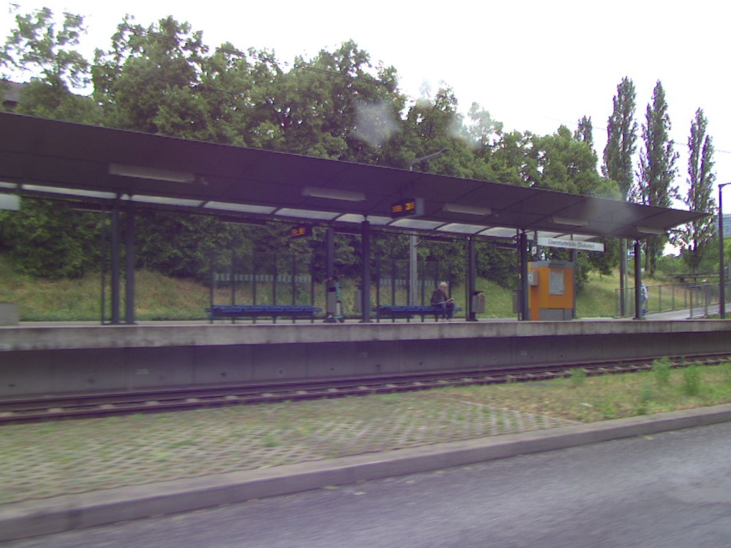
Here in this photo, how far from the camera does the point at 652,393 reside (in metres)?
8.73

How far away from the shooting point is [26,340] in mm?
8863

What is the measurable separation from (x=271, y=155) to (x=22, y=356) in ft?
18.7

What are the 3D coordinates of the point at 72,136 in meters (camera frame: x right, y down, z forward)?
(-5.04, -2.27, 10.13)

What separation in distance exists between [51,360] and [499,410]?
23.7 feet

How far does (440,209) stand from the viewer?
54.5ft

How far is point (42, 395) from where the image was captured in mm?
8477

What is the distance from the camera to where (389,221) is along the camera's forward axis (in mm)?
18503

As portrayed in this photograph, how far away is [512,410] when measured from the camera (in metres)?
7.27

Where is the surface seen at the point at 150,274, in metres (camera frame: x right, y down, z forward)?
(-11.96, 0.00, 32.78)

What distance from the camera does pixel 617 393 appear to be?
842 centimetres

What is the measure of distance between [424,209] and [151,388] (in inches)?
350

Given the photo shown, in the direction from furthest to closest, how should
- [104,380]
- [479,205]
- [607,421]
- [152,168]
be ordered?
[479,205]
[152,168]
[104,380]
[607,421]

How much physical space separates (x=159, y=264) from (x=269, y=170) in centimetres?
2340

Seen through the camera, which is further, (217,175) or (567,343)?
(567,343)

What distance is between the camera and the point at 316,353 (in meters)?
12.5

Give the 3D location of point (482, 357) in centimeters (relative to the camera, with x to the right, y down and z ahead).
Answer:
(290, 201, 1519)

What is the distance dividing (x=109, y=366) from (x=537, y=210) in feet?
42.1

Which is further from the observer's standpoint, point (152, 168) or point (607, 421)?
point (152, 168)

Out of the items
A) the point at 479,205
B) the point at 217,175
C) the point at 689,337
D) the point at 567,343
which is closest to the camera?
the point at 217,175

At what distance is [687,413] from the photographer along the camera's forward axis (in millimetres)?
7485

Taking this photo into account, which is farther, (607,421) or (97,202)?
(97,202)

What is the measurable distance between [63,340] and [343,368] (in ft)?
18.7
